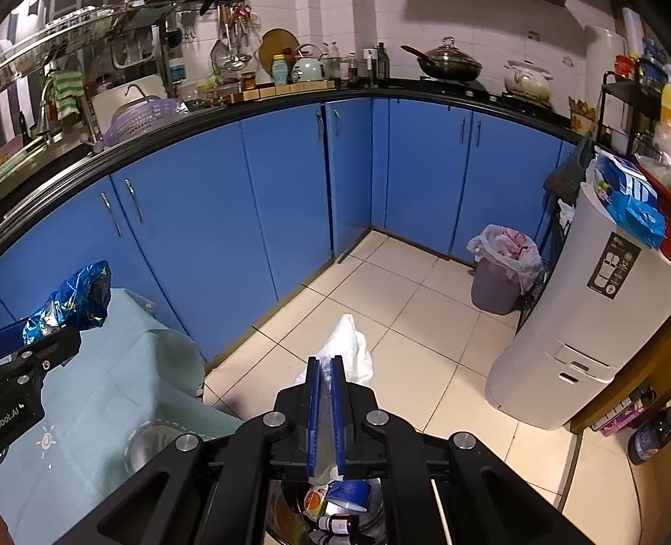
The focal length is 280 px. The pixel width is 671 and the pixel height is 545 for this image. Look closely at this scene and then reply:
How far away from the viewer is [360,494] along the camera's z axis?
0.381 metres

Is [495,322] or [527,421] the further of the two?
[495,322]

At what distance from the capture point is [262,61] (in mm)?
1082

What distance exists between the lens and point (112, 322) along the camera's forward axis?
0.296 meters

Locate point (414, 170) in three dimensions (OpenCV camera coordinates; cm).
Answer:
(35.6, -46.6, 117.4)

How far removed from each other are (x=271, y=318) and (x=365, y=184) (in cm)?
76.5

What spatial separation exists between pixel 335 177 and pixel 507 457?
1.171m

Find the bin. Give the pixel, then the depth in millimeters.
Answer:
[329, 531], 345 millimeters

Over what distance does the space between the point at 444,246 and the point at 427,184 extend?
315 mm

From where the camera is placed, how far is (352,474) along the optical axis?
0.192 feet

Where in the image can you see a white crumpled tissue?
(352, 344)

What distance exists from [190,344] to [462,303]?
41.57 inches

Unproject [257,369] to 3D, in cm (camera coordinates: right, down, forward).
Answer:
(-26.6, 33.1, 89.5)

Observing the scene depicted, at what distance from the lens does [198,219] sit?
66.1cm

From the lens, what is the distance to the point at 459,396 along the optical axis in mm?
782

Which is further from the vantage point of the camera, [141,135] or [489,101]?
[489,101]

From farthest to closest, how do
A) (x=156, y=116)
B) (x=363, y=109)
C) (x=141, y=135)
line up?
(x=363, y=109) → (x=156, y=116) → (x=141, y=135)

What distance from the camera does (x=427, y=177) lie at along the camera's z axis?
3.788 ft

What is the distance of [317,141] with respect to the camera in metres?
0.927
